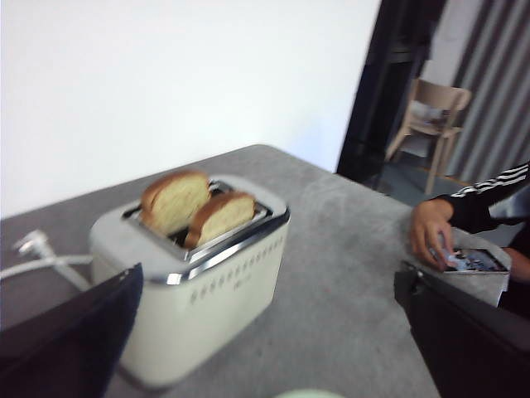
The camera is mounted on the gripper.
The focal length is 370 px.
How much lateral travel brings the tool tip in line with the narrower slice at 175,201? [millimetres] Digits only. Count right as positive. -122
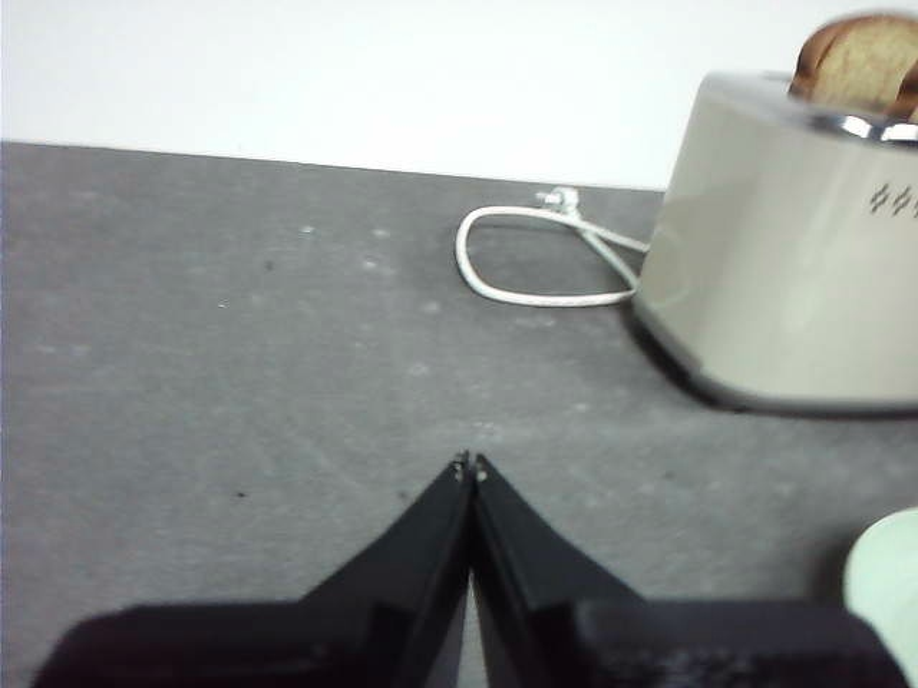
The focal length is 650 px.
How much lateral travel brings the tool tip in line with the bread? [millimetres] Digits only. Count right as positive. 241
